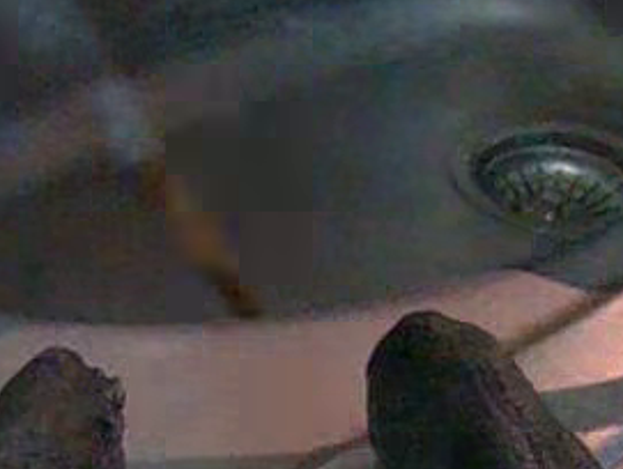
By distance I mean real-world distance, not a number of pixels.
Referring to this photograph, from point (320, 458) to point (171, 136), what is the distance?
0.38m

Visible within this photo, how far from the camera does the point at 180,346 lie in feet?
0.42

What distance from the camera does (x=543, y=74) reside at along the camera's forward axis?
545mm

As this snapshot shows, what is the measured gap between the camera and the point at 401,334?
0.10 m

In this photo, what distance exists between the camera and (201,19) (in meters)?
0.50

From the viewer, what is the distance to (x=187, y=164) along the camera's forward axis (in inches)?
18.02

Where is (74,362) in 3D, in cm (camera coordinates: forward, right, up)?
(9.8, -2.6, -1.4)

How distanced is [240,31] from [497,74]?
145 mm

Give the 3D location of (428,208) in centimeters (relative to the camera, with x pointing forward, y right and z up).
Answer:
(46.9, 5.5, 1.2)

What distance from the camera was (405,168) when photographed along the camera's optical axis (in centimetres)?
48.7

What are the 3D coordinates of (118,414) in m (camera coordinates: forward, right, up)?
(0.098, -0.021, -0.019)

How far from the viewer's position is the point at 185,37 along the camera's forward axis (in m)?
0.50

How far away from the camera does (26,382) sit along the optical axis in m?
0.09

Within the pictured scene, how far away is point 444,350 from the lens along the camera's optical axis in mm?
96
